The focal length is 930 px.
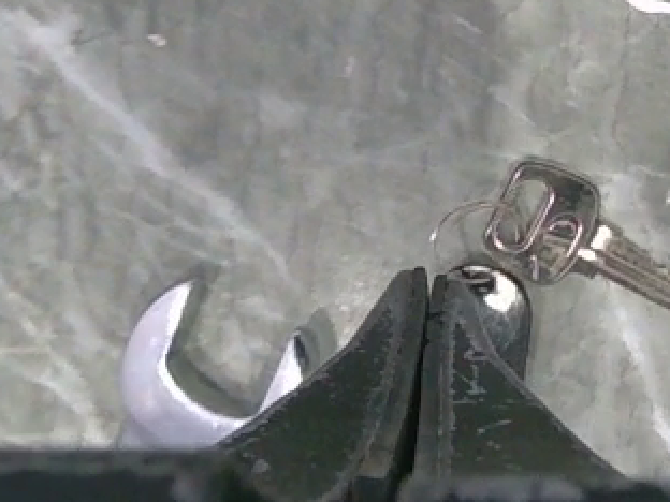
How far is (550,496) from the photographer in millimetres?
33

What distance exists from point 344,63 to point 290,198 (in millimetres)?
33

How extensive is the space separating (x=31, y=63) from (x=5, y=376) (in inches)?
3.19

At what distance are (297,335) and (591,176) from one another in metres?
0.075

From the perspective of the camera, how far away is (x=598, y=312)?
0.189 m

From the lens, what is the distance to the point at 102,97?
0.217 metres

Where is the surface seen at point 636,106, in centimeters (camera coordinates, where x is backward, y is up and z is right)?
(-17.4, 2.8, 5.9)

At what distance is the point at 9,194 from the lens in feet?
0.769

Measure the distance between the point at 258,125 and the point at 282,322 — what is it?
0.149 feet

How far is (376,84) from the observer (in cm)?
19.2

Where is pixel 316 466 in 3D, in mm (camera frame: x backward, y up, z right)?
(-78, -17, -1)

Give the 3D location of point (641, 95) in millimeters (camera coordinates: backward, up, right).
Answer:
(-173, 30, 60)

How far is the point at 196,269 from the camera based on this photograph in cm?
22.1

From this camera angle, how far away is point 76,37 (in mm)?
216

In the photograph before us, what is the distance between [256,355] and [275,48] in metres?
0.071

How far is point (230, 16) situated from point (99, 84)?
0.121 feet

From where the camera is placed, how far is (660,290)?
0.599ft

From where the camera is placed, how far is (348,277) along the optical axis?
208 millimetres
